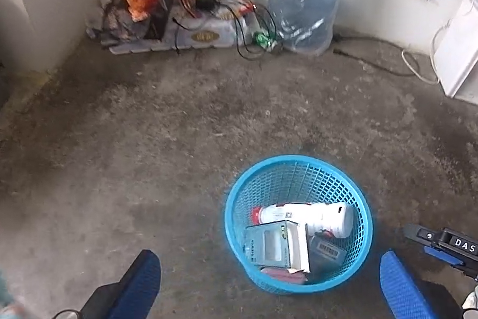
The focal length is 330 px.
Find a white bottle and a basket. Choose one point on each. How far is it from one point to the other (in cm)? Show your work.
White bottle: at (321, 217), depth: about 56.5 cm
Basket: at (289, 177), depth: about 62.5 cm
Gap in the image plane: about 8.8 cm
Depth gap = 62.5 - 56.5 = 6.0 cm
Total distance = sqrt(gap in the image plane^2 + depth gap^2) = sqrt(8.8^2 + 6.0^2) = 10.7 cm
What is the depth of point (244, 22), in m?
1.04
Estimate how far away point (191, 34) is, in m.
1.01
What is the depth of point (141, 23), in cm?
86.2
